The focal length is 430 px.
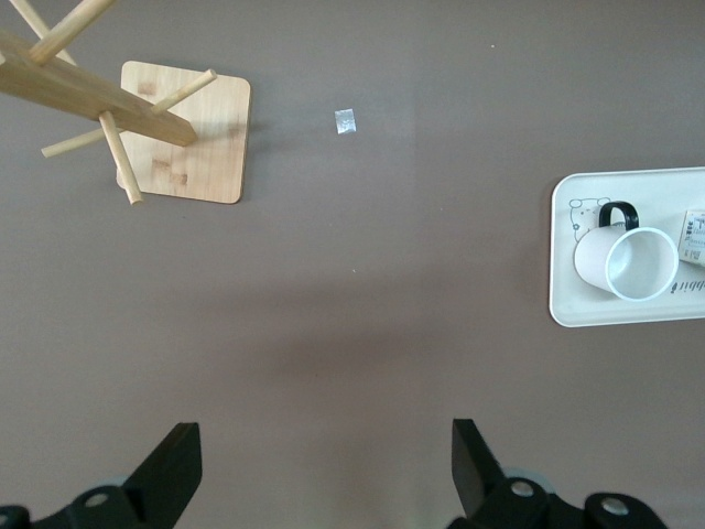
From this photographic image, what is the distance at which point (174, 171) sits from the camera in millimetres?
553

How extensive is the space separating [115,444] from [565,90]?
2.662 feet

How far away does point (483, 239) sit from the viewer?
0.599 meters

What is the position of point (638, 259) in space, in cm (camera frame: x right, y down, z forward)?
(39.7, -1.4, 59.6)

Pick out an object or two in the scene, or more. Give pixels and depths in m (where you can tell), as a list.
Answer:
- carton (693, 238)
- cup (626, 261): 0.614 m
- small scrap (346, 121): 0.562 m

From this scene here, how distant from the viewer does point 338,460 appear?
25.46 inches

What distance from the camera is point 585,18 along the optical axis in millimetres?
555

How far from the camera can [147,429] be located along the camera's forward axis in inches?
24.51

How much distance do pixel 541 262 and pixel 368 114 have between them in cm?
32.0

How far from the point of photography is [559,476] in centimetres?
67.1

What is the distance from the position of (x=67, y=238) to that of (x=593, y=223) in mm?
726

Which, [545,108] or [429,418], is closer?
[545,108]

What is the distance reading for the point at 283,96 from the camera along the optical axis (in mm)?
552

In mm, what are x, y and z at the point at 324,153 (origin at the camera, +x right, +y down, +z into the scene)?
(-42, -154, 568)

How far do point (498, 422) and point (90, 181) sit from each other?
2.208 feet

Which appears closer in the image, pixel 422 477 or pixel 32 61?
pixel 32 61

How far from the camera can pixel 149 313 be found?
1.945 ft

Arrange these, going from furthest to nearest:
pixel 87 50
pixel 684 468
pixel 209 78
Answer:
pixel 684 468, pixel 87 50, pixel 209 78
